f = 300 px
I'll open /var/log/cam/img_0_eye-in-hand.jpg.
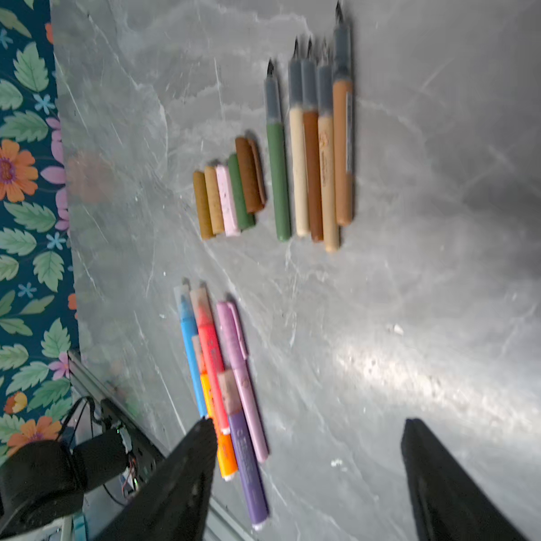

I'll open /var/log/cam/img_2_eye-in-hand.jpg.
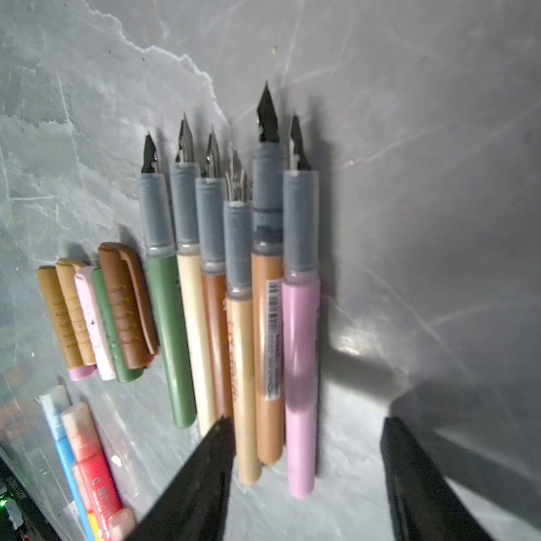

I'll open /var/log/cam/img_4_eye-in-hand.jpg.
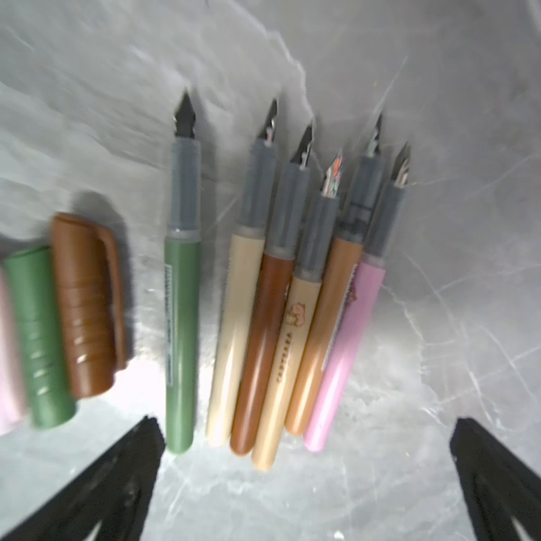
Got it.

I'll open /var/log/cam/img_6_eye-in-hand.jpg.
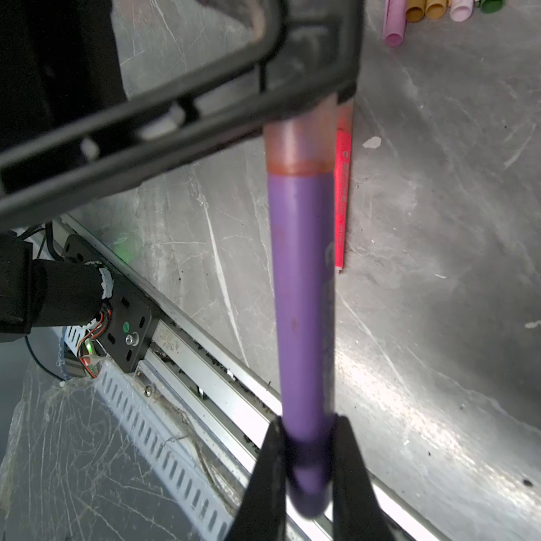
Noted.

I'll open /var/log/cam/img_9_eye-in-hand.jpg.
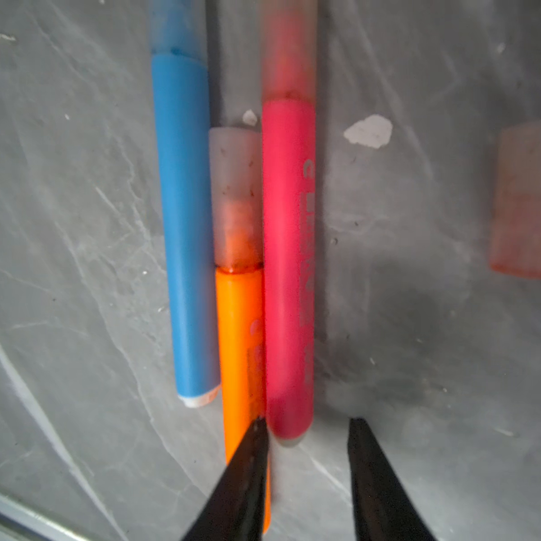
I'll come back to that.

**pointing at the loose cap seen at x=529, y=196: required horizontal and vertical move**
right: 5.7 centimeters and up: 6.7 centimeters

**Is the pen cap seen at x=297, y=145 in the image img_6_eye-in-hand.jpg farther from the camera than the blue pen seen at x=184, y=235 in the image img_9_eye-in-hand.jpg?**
nope

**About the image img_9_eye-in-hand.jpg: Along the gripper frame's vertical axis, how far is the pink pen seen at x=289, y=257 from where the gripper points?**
up: 5.0 centimeters

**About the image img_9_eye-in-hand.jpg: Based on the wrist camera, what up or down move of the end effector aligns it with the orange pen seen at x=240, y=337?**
up: 2.6 centimeters

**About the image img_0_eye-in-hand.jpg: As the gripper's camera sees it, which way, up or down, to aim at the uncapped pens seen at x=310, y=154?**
up

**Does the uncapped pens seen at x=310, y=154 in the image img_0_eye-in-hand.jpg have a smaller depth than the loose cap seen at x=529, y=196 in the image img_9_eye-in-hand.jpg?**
nope

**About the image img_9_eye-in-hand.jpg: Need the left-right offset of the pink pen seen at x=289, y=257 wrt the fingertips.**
left: 0.3 centimeters

